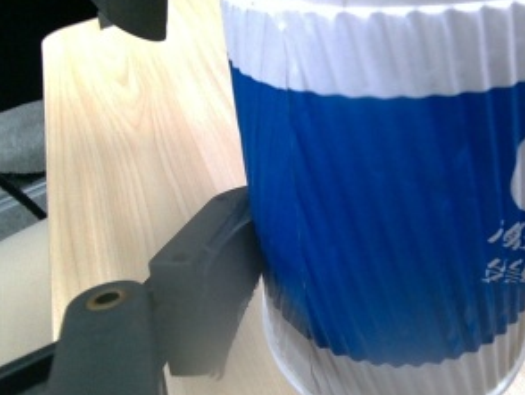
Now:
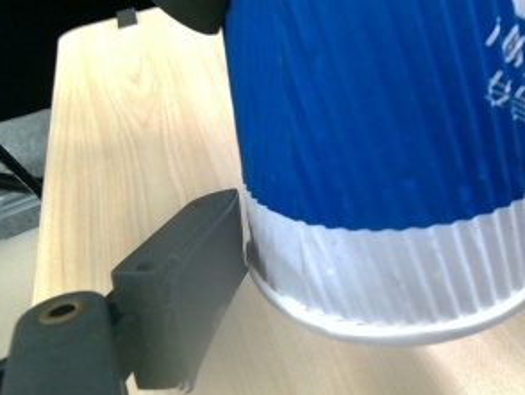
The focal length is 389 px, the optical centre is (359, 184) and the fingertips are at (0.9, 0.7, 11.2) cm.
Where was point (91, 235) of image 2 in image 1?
[98, 234]
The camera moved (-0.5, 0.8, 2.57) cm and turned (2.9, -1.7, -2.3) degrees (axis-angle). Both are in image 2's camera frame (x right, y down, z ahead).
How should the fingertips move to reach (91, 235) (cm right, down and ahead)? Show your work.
In image 1: (98, 234)
Lens distortion: small
With the camera's turn undone = (98, 234) rotated by (-2.9, 1.7, 2.3) degrees = (111, 243)
Parallax in x = 111 - 91 = 20 px
Pixels from centre = 111 - 359 = -248 px
Depth = (focal length * move right - pixels from centre * move ahead) / parallax = (389 * (-0.5) - (-248) * 2.57) / 20 = (-194.5 - (-637.36)) / 20 = 442.86 / 20 = 22.1 cm
Right of the camera: about -15.4 cm
Down from the camera: about 2.9 cm
Offset = (right, down, depth) - fingertips = (-15.4, 2.9, 22.1) - (0.9, 0.7, 11.2) = (-16.3, 2.2, 10.9) cm
Is that point where the fingertips would close? no
